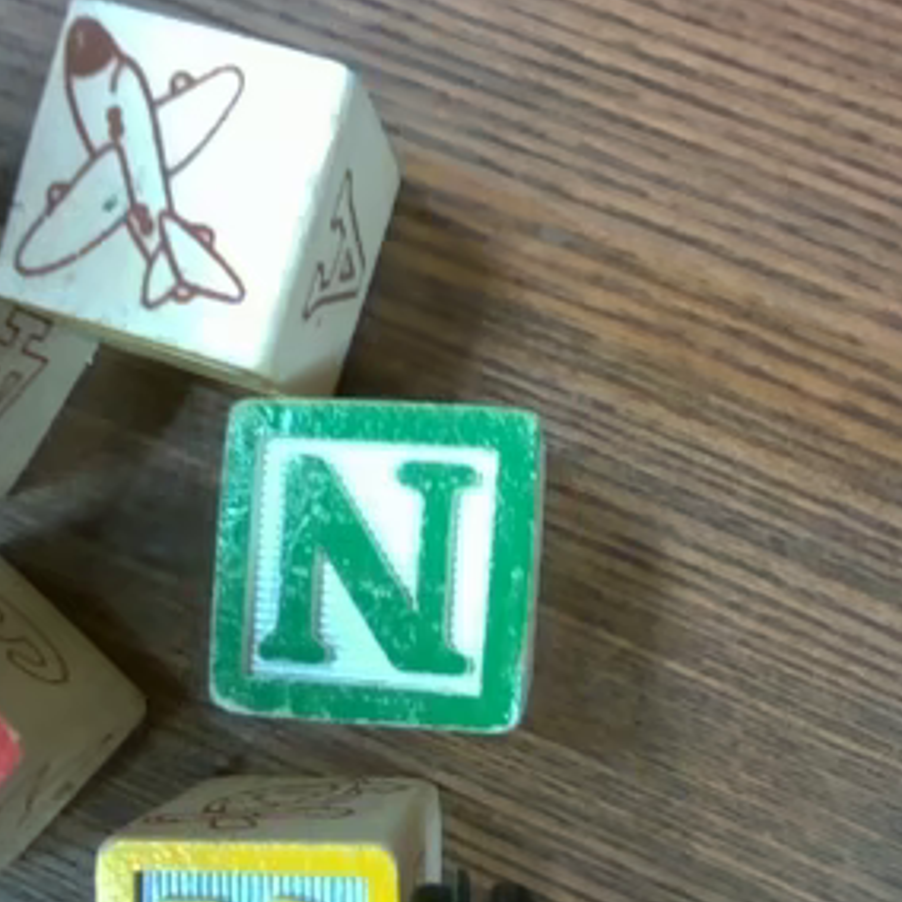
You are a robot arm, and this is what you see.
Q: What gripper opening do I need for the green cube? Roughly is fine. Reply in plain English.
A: It measures about 3 centimetres.
